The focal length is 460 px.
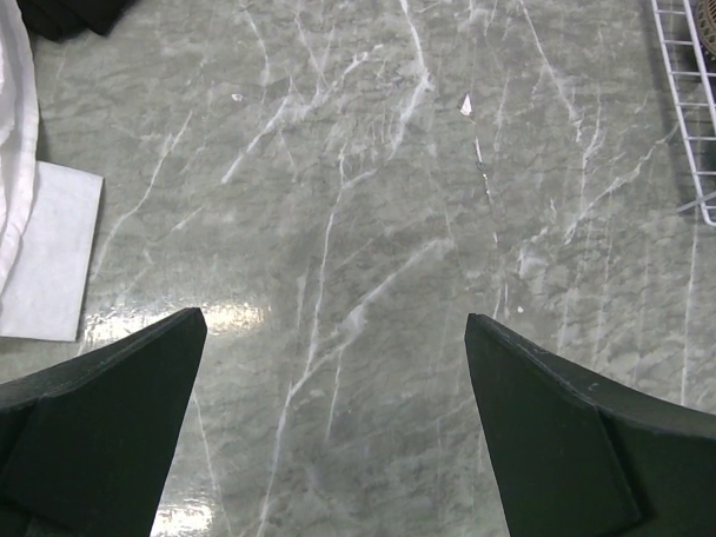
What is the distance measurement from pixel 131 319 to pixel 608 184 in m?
0.370

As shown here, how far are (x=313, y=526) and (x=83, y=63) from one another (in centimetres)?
34.5

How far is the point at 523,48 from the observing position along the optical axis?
386 millimetres

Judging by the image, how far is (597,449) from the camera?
0.070 m

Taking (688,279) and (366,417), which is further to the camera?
(688,279)

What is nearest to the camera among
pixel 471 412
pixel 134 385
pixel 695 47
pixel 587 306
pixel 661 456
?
pixel 661 456

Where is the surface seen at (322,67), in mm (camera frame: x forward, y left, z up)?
(348, 27, 152)

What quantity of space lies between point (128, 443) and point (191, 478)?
200 millimetres

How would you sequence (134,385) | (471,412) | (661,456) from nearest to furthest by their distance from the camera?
(661,456)
(134,385)
(471,412)

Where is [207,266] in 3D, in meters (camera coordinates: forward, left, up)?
(0.302, 0.099, 0.001)

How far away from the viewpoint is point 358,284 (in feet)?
1.043

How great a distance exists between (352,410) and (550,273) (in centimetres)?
17.8

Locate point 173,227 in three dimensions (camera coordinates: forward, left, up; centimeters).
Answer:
(30.3, 12.2, 2.7)

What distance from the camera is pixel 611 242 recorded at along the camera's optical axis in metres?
0.362

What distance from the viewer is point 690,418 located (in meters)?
0.069

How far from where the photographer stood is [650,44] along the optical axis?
1.358 ft

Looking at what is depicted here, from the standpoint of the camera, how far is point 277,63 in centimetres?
34.2

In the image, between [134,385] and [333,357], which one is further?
[333,357]

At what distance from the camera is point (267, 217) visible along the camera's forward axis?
316mm

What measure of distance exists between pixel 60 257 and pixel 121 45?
0.523 ft

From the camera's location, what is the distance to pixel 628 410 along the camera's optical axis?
73mm

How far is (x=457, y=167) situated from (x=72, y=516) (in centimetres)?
32.2

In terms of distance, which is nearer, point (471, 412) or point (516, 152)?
point (471, 412)
